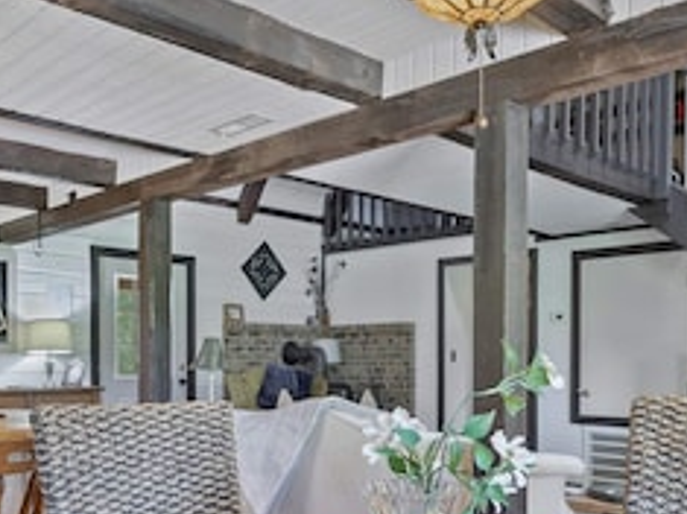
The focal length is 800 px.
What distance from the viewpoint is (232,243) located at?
25.2ft

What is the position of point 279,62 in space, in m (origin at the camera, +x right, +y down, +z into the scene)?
(-0.25, -0.74, 3.34)

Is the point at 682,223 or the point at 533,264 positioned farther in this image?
the point at 533,264

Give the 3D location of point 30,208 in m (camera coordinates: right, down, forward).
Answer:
(-2.33, -0.32, 6.18)

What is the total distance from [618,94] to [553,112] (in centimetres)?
94

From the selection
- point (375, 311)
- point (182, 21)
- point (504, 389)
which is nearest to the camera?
point (504, 389)

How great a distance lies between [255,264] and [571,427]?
3.33 m

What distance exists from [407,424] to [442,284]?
21.8 ft

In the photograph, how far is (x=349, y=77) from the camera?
144 inches

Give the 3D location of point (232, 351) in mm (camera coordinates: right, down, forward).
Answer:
(-1044, 929, 7549)

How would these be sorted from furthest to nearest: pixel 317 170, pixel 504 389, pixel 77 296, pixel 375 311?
pixel 375 311 > pixel 77 296 > pixel 317 170 > pixel 504 389

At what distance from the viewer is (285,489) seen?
3091 millimetres

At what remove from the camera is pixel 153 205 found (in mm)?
5338

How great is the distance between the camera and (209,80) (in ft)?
13.0

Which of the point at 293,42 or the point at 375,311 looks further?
the point at 375,311

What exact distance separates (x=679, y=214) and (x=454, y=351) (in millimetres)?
2769

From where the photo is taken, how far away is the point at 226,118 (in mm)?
4486

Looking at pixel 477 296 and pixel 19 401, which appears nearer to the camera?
pixel 477 296

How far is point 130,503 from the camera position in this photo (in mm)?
1709

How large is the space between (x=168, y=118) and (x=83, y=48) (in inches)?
34.9

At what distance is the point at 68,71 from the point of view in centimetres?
391

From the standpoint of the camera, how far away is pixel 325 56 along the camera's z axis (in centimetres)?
356

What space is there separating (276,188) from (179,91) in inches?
119
